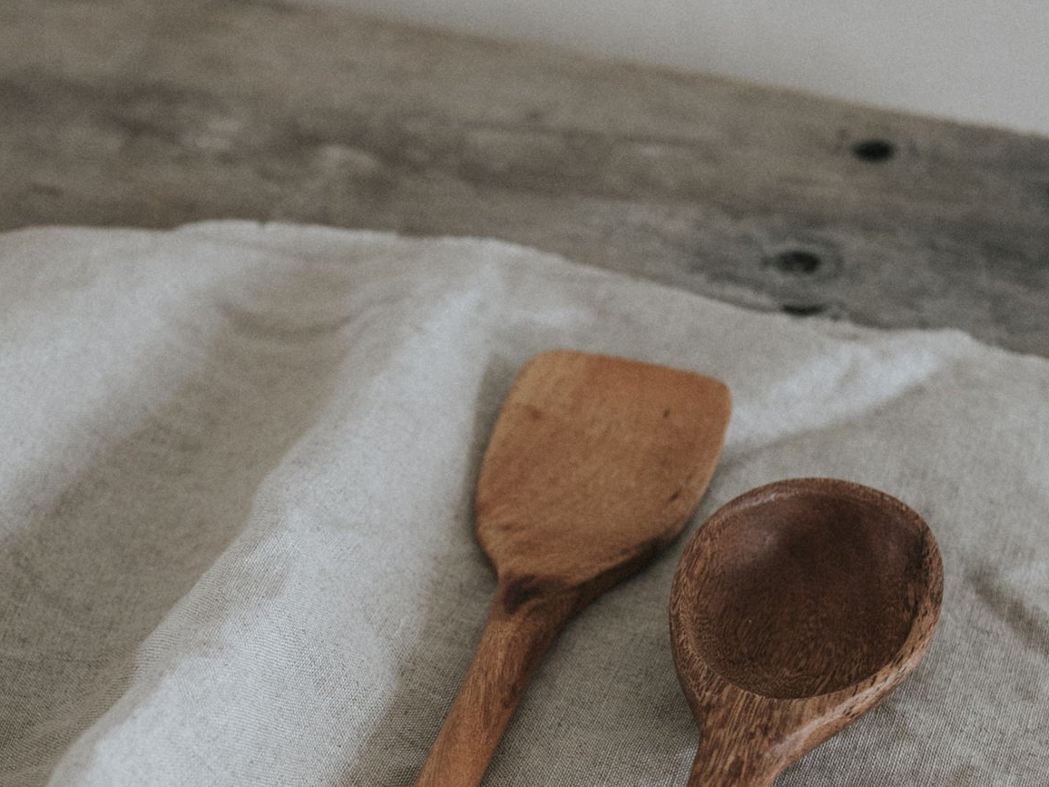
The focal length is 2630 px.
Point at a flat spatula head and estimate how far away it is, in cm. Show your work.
Pixel: (594, 468)
Edge pixels: (493, 560), (710, 376)
Size in pixels = √((710 - 493)² + (560 - 376)²) = 285 px
Physical size ≈ 7.1 cm
Distance from the camera = focal length · physical size / size in pixels = 2630 · 7.1 / 285 = 65.5 cm
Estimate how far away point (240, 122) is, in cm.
85.5
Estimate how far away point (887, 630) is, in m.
0.61
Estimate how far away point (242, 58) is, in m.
0.89
